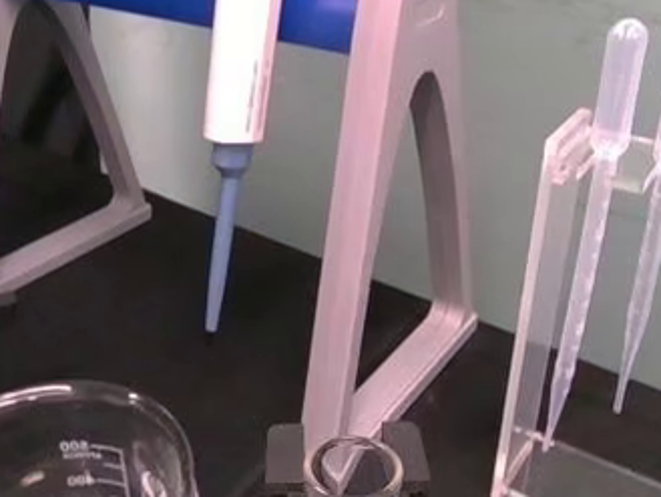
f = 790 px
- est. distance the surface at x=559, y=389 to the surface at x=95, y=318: 11.9 in
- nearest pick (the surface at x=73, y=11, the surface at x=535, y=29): the surface at x=73, y=11
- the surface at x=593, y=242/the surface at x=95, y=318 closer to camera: the surface at x=593, y=242
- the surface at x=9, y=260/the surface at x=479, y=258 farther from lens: the surface at x=479, y=258
